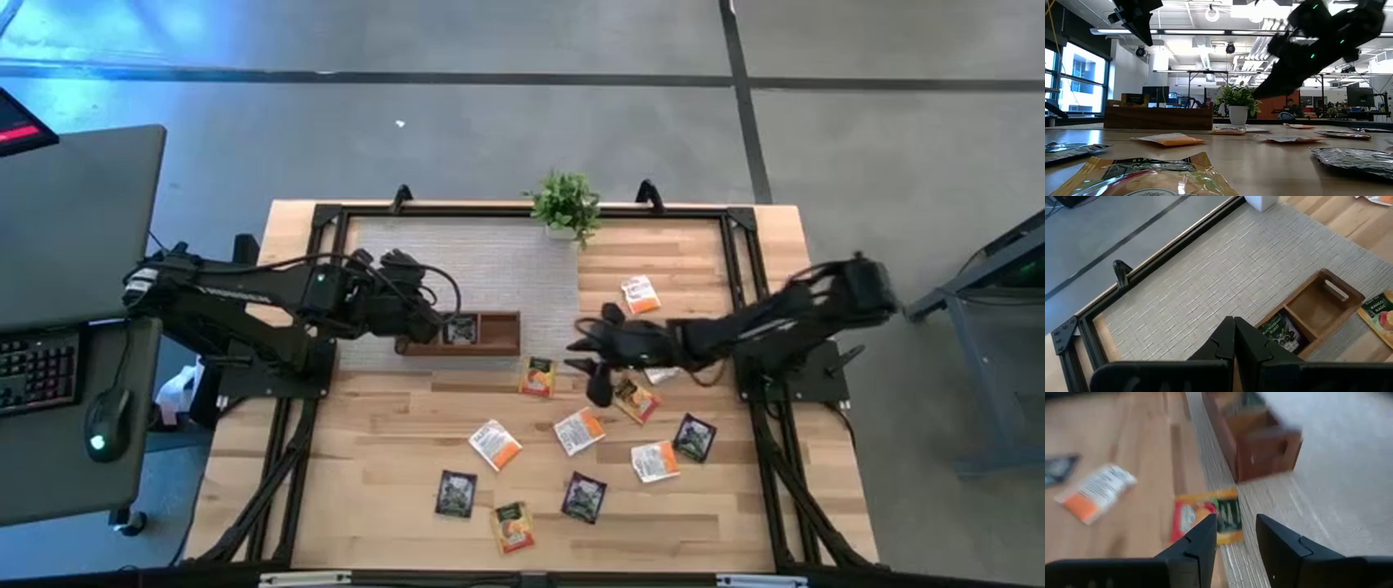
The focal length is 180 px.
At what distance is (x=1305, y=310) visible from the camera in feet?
0.997

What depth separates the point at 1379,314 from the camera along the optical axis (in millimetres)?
283

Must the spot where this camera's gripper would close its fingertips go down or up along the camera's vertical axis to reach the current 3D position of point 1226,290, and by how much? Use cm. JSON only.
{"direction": "up", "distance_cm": 2.9}

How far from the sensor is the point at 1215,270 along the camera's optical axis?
14.89 inches

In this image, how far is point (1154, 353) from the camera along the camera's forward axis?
33.6cm

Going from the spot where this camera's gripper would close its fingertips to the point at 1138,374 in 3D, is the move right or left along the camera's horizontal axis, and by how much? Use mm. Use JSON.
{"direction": "left", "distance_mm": 26}

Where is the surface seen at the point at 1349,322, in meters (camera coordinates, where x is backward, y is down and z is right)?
(-0.289, 0.044, 0.215)

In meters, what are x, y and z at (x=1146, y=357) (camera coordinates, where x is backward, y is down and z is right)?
(-0.335, 0.119, -0.140)

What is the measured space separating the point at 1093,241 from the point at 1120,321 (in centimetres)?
196.0

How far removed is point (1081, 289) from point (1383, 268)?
2054 mm

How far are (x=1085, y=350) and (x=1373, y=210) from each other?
2.151 ft

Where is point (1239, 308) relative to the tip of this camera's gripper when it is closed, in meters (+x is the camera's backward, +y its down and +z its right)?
(-0.226, 0.006, 0.027)

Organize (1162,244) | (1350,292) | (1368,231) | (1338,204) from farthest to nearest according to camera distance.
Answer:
(1162,244) > (1338,204) > (1368,231) > (1350,292)

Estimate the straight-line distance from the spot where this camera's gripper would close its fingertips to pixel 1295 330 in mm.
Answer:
190

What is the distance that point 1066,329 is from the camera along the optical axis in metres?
0.369

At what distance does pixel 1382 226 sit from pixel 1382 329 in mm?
209

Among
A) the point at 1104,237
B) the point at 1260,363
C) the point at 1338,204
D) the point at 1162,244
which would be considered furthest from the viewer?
the point at 1104,237

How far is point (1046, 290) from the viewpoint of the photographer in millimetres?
1705

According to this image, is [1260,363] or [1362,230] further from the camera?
[1362,230]

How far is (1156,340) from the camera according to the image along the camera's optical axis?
0.345 meters

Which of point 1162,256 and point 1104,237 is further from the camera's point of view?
point 1104,237

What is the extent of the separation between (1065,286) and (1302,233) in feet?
6.943

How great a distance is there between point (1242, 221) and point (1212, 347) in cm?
40.1

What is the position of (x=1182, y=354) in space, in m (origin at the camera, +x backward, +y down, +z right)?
(-0.325, 0.108, -0.070)

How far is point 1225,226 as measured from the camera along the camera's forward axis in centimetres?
41.8

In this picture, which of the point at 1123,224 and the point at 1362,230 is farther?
the point at 1123,224

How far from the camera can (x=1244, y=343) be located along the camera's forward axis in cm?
7.9
